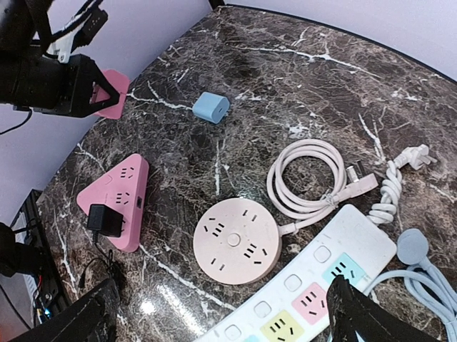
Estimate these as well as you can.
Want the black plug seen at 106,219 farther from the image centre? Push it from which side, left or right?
Right

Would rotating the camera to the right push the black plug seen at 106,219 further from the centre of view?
Yes

